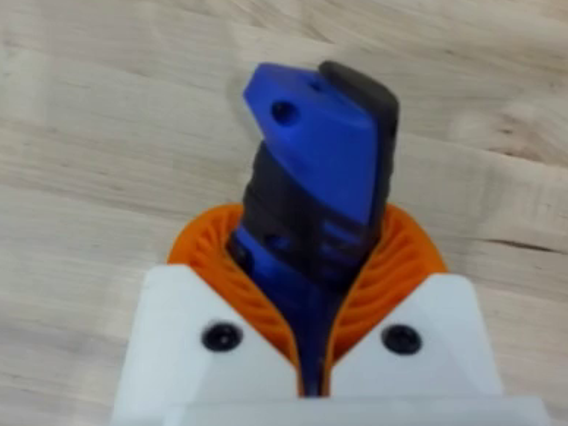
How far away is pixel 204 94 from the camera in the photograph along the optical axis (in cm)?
35.8

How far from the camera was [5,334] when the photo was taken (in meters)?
0.387

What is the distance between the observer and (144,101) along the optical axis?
1.177ft

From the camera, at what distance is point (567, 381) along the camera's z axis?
1.282 ft

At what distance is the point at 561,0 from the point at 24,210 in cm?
38.8

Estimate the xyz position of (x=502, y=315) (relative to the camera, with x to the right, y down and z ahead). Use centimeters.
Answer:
(15.7, 7.4, 38.3)

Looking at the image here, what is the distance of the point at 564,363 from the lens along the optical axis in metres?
0.388

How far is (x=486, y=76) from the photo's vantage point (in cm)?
35.5

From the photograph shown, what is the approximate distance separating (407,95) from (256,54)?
0.105 metres

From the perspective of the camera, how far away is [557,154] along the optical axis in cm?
36.4

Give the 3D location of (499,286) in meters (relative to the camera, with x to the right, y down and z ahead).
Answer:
(0.154, 0.052, 0.379)

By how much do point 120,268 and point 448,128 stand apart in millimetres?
246

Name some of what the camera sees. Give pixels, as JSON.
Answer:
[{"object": "screwdriver", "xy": [319, 150]}]

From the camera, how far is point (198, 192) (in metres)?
0.369

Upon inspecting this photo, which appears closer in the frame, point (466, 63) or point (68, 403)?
point (466, 63)

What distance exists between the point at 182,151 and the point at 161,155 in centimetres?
1.4

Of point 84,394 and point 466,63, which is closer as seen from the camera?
point 466,63
